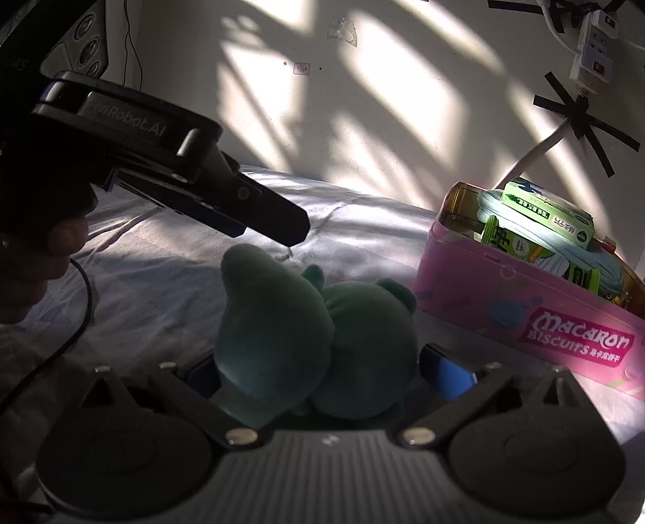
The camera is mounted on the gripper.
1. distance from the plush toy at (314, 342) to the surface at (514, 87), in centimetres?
50.8 centimetres
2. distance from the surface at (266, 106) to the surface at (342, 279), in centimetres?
46.1 centimetres
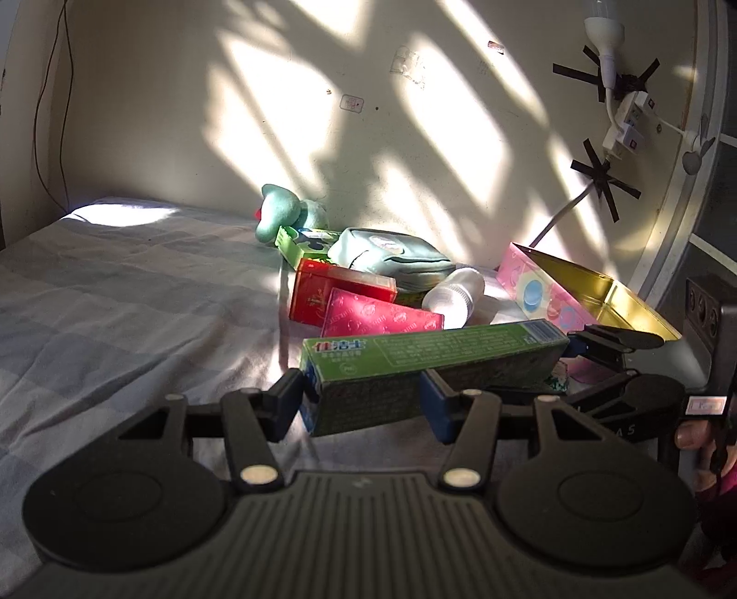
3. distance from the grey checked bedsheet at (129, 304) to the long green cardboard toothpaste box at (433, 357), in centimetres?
26.6 centimetres
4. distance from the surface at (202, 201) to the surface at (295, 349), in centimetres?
38.2 centimetres
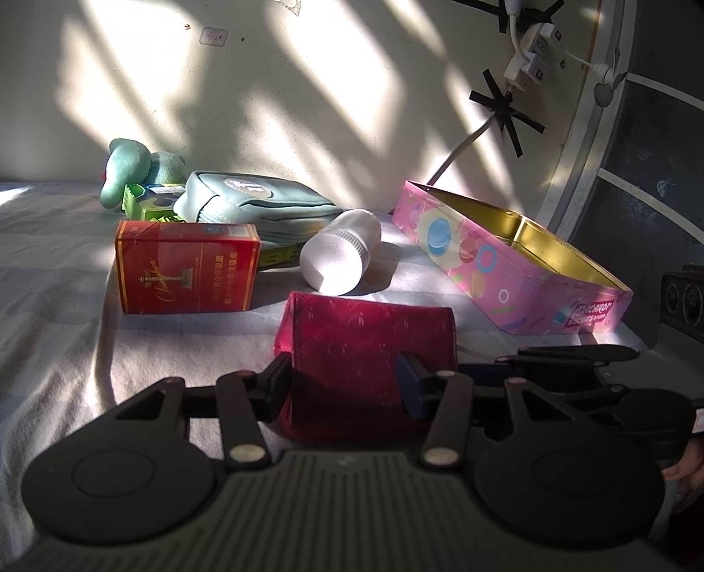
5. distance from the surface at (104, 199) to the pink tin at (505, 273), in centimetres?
41.5 centimetres
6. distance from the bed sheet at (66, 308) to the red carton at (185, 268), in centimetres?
9.2 centimetres
